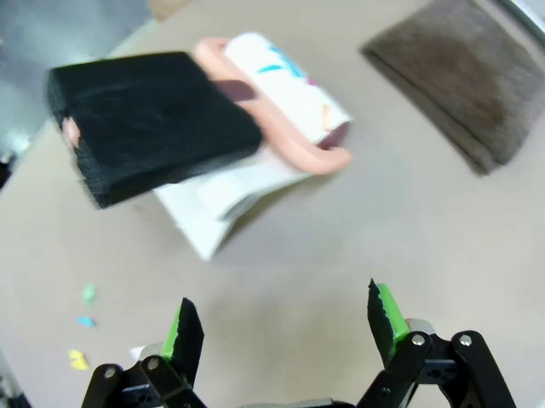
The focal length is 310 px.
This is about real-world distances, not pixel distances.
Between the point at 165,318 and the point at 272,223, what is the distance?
12.3 centimetres

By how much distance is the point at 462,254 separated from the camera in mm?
222

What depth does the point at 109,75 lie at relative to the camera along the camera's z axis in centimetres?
12.1

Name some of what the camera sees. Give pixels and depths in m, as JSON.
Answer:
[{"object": "white holder", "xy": [220, 201], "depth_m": 0.151}, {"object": "blurred black block", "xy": [153, 123], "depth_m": 0.119}, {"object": "roller", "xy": [284, 85], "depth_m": 0.181}]

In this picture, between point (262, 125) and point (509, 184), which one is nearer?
point (262, 125)

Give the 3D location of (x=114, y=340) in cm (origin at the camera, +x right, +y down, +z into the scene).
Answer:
(-15.4, 11.3, 24.5)

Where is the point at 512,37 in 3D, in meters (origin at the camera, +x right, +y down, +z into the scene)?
(0.265, -0.207, 0.230)

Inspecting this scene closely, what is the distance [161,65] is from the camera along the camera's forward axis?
0.141 metres

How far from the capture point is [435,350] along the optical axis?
0.091m

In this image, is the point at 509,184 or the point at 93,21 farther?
the point at 93,21

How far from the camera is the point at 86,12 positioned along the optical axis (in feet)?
3.117

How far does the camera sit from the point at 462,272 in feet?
0.723

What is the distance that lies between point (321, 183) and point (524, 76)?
10.24 inches

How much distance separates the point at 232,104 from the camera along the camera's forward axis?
0.150 meters

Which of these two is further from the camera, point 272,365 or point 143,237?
point 143,237

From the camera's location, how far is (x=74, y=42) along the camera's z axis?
0.992m

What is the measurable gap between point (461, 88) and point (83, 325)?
16.58 inches

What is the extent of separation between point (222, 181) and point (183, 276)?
12.5 cm
